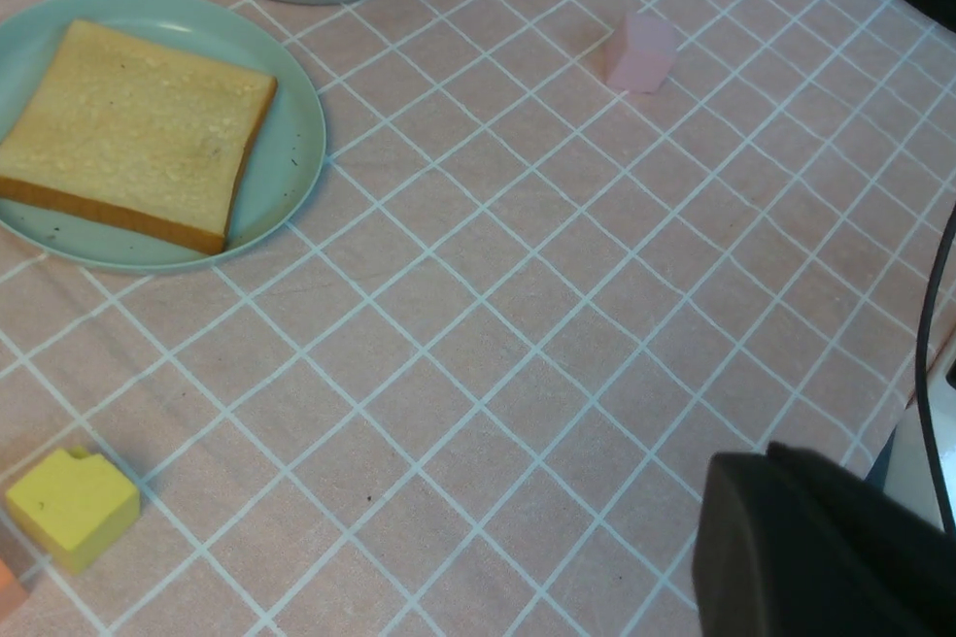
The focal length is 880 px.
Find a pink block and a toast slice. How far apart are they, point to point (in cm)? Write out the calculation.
Pink block: at (639, 50), depth ≈ 62.5 cm
Toast slice: at (126, 148), depth ≈ 46.2 cm
Offset in the image plane ≈ 32.4 cm
Depth offset = 62.5 − 46.2 = 16.3 cm
Distance = √(offset in the image plane² + depth offset²) = √(32.4² + 16.3²) = 36.3 cm
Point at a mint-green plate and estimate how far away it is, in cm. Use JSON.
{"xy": [178, 21], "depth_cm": 55.6}
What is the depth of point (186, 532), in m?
0.397
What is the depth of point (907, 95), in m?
0.758
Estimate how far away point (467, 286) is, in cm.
52.8
